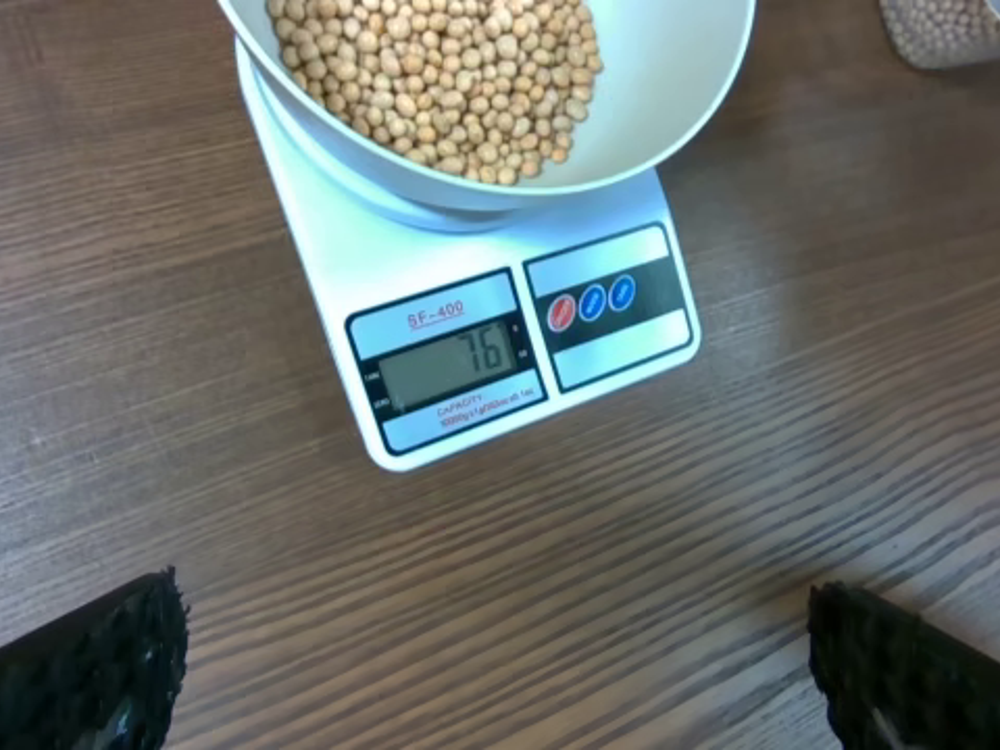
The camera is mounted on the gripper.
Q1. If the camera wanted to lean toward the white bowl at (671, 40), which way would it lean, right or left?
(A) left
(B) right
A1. B

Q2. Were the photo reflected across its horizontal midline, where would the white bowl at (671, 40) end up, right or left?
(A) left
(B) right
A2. B

